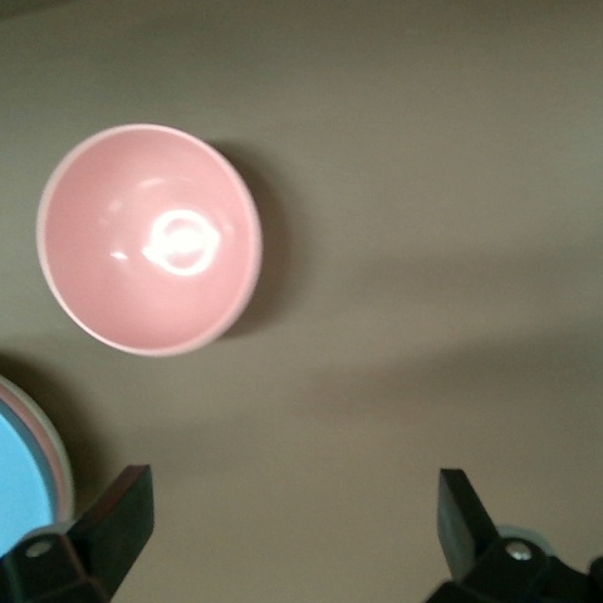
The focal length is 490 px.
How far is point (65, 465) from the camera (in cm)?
34.2
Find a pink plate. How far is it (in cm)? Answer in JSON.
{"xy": [148, 238], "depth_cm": 33.1}
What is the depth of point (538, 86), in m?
0.308
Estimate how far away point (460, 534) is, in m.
0.122
